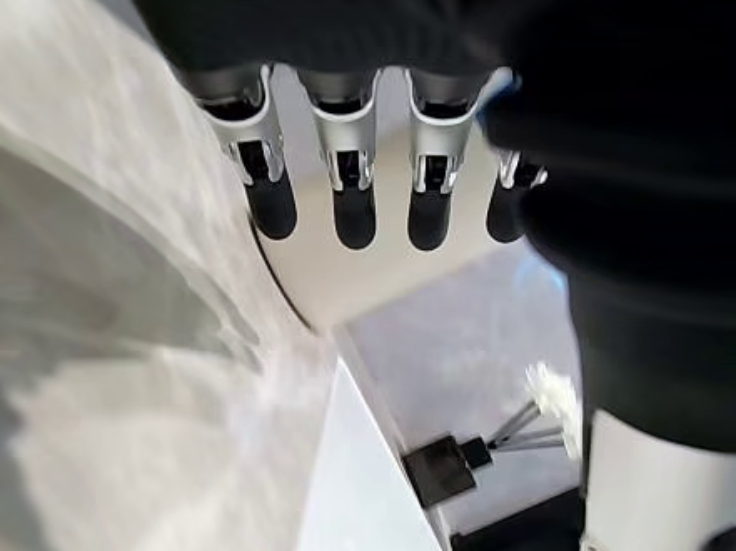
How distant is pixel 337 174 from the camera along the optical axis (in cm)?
16.6

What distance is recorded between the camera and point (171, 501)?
0.176 m

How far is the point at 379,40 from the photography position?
71mm

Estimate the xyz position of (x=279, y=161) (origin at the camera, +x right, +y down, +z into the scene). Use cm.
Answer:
(-2.5, -3.2, 16.2)

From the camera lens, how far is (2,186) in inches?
5.12

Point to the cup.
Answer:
[389, 283]

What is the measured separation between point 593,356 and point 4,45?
15.3 cm

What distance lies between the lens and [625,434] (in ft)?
0.214

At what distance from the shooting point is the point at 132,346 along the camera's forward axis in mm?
170

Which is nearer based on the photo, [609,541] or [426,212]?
[609,541]

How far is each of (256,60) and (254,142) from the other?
0.060 meters

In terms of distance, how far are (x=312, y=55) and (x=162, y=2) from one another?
0.78 inches

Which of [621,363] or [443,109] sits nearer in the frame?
[621,363]

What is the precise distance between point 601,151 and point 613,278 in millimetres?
13

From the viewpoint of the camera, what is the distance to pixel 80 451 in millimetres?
140

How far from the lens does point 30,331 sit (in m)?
0.130

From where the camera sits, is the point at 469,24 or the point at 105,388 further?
the point at 105,388

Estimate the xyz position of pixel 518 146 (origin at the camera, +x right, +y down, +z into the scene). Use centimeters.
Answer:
(1.7, -1.5, 6.1)
